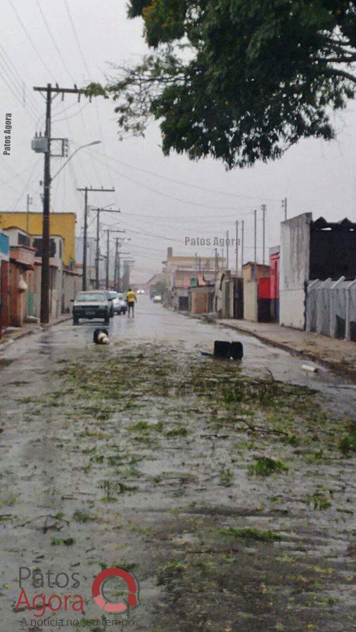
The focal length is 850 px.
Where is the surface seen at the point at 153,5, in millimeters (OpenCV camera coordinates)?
(-563, -7012, 19250)

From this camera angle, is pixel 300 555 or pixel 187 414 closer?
pixel 300 555

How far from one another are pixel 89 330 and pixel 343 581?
110 feet

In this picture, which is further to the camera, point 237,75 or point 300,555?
point 237,75

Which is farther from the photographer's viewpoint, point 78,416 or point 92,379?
point 92,379

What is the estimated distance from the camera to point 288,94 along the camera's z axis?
19734 mm

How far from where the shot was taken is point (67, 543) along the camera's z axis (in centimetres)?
555

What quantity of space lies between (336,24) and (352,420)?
890 cm

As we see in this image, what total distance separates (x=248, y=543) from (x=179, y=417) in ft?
18.5

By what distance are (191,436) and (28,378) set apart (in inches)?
292

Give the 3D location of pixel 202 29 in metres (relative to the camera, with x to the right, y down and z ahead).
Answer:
(0.49, -5.73, 17.09)

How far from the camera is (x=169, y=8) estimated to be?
1848 cm

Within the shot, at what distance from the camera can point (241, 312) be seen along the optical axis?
63188 mm

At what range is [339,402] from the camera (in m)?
13.6

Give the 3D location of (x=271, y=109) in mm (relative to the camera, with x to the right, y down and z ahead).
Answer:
(2192, -4871, 20094)

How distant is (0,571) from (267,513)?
7.35 ft

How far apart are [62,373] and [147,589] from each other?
12741mm

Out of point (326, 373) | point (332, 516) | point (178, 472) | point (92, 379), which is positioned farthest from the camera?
point (326, 373)

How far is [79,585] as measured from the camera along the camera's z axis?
15.6ft

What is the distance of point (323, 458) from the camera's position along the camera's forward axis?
8688mm

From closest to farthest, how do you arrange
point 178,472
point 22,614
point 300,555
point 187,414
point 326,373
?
point 22,614, point 300,555, point 178,472, point 187,414, point 326,373

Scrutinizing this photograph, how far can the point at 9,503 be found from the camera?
6625 millimetres

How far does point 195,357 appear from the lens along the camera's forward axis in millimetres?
22297
